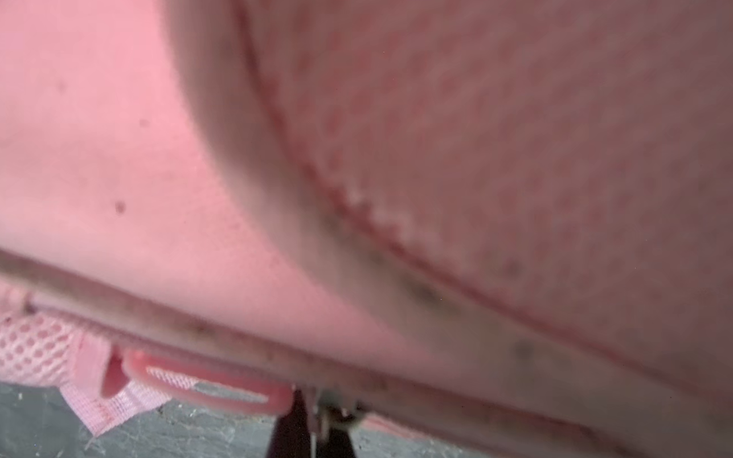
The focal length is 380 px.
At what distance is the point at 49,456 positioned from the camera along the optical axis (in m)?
0.157

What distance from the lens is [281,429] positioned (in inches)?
3.20

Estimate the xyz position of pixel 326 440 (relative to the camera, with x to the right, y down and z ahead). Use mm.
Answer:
(-8, 38, 78)

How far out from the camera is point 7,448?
6.14 inches

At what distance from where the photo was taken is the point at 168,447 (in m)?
0.158

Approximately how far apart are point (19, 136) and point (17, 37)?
1.1cm

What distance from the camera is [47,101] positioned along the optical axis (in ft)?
0.135

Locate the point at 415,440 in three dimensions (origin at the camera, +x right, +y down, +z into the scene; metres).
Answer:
(0.017, 0.075, 0.160)

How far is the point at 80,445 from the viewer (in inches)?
6.16

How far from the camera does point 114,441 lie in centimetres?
15.7

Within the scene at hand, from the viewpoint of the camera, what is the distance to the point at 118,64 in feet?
0.132

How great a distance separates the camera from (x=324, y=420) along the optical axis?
81 millimetres

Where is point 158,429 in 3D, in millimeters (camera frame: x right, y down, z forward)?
(-87, 78, 156)
